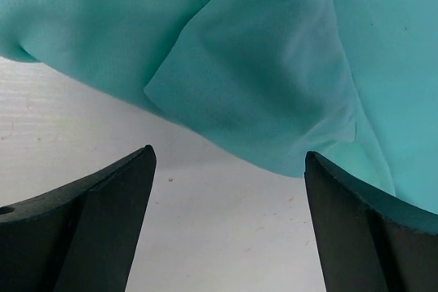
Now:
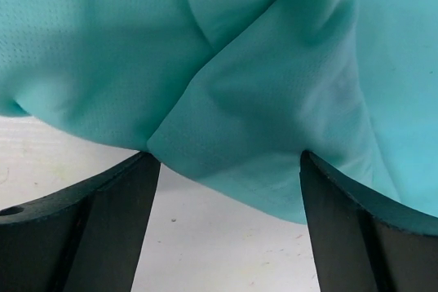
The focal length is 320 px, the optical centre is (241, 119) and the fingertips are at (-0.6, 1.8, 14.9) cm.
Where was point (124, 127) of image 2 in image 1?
[122, 73]
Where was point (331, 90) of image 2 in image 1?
[312, 37]
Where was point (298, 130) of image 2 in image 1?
[283, 72]
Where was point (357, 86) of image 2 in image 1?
[336, 36]
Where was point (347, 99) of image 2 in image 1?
[327, 47]
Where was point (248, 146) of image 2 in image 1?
[238, 93]
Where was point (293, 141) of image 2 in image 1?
[279, 84]
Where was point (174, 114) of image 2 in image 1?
[168, 60]
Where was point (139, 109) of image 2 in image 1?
[136, 55]
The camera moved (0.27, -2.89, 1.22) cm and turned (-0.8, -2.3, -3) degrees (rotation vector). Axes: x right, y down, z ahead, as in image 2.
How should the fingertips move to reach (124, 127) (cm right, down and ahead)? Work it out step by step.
In image 1: (122, 73)
Lens distortion: small
With the camera's turn undone = (122, 73) rotated by (0.8, 2.3, 3) degrees = (139, 63)
Parallax in y = 63 - 127 = -64 px
Pixels from centre = 63 - 119 = -56 px
Depth = (focal length * move down - pixels from centre * move ahead) / parallax = (320 * (-2.89) - (-56) * 1.22) / (-64) = (-924.8 - (-68.32)) / (-64) = -856.48 / (-64) = 13.4 cm
Right of the camera = (x - centre x) * depth / focal length = (124 - 241) * 13.4 / 320 = -4.9 cm
Down from the camera = (y - centre y) * depth / focal length = (127 - 119) * 13.4 / 320 = 0.3 cm
Offset = (right, down, depth) - fingertips = (-4.9, 0.3, 13.4) - (-0.6, 1.8, 14.9) = (-4.3, -1.5, -1.5) cm
Between the fingers? no
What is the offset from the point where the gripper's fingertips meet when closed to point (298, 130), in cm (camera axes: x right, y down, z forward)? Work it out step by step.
In image 1: (283, 72)
Lens distortion: small
With the camera's turn undone = (283, 72) rotated by (0.8, 2.3, 3) degrees = (299, 70)
Parallax in y = 70 - 130 = -60 px
Pixels from centre = 70 - 119 = -49 px
Depth = (focal length * move down - pixels from centre * move ahead) / parallax = (320 * (-2.89) - (-49) * 1.22) / (-60) = (-924.8 - (-59.78)) / (-60) = -865.02 / (-60) = 14.4 cm
Right of the camera = (x - centre x) * depth / focal length = (298 - 241) * 14.4 / 320 = 2.6 cm
Down from the camera = (y - centre y) * depth / focal length = (130 - 119) * 14.4 / 320 = 0.5 cm
Offset = (right, down, depth) - fingertips = (2.6, 0.5, 14.4) - (-0.6, 1.8, 14.9) = (3.2, -1.3, -0.5) cm
Between the fingers? maybe
